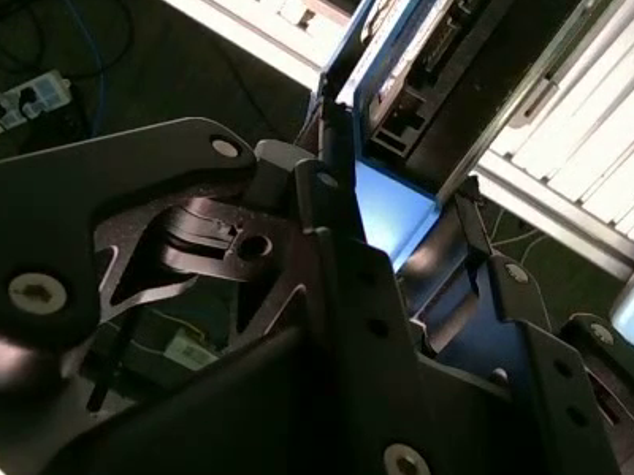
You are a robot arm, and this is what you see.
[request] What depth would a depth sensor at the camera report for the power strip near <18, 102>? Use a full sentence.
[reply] The distance from the camera to the power strip near <18, 102> is 1340 mm.
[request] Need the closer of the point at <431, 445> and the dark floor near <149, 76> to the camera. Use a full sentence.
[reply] Between the point at <431, 445> and the dark floor near <149, 76>, the one closer to the camera is the point at <431, 445>.
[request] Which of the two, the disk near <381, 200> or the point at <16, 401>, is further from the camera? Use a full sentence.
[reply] Of the disk near <381, 200> and the point at <16, 401>, the one with the larger depth is the disk near <381, 200>.
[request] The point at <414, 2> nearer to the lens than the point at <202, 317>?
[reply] Yep.
